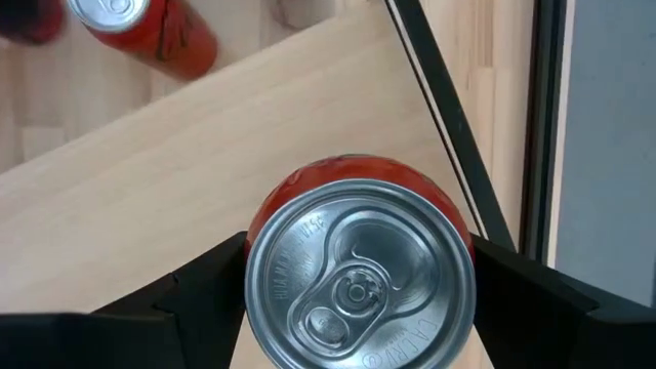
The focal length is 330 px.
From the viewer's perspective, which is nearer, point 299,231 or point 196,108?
point 299,231

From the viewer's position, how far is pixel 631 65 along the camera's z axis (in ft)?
1.22

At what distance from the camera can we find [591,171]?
1.263 ft

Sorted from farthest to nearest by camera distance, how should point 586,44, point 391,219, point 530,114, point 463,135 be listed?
1. point 586,44
2. point 530,114
3. point 463,135
4. point 391,219

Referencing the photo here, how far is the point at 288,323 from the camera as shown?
8.3 cm

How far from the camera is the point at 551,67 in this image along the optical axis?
12.64 inches

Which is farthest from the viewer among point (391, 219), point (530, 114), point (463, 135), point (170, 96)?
point (530, 114)

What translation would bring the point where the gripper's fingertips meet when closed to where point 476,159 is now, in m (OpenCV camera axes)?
(0.063, -0.032, 0.053)

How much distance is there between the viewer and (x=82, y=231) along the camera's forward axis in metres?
0.20

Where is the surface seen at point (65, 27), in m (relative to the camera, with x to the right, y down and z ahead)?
(-0.259, -0.159, 0.329)

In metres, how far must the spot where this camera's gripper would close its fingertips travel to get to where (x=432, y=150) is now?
0.11

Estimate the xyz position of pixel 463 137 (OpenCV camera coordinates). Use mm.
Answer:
(67, -24, 161)

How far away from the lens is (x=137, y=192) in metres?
0.20

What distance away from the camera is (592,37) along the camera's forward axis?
0.36 metres

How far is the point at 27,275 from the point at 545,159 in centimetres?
43.2

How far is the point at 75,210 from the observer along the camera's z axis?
20.0 cm

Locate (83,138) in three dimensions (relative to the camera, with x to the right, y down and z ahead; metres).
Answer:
(-0.143, -0.028, 0.196)

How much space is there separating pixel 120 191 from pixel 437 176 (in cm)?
19.0

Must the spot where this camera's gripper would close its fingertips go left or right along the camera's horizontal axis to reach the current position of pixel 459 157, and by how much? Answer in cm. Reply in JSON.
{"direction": "right", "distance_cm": 5.5}

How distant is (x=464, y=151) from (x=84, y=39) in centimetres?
37.6

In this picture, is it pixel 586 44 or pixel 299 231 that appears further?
pixel 586 44

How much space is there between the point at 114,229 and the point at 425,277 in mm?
193

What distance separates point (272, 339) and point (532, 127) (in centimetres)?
35.5

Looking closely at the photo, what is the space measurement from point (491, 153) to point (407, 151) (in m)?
0.19

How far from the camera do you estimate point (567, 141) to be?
0.38 metres

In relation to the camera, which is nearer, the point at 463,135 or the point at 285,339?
the point at 285,339

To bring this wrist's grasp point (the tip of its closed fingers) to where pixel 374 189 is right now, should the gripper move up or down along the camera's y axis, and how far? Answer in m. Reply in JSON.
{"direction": "up", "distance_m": 0.018}
